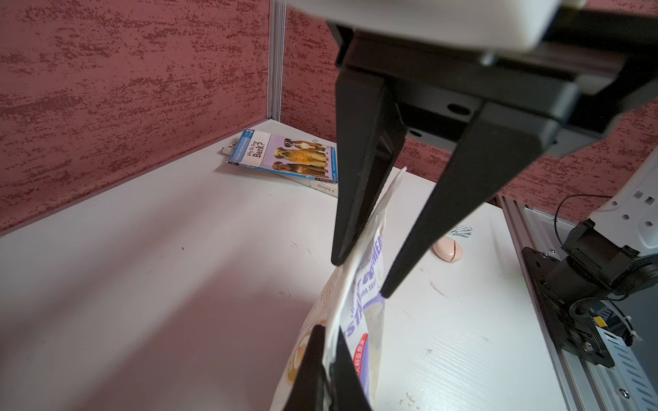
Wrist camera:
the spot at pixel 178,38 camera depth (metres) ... 0.439
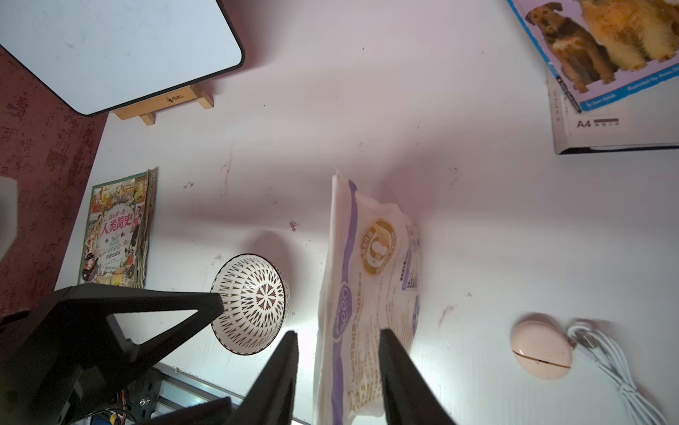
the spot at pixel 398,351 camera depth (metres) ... 0.080
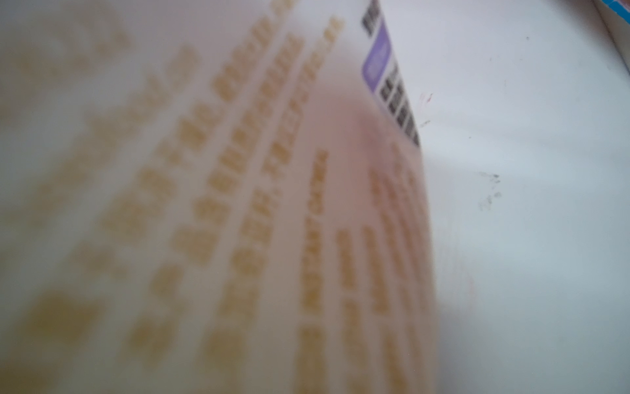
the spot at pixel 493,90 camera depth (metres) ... 0.179
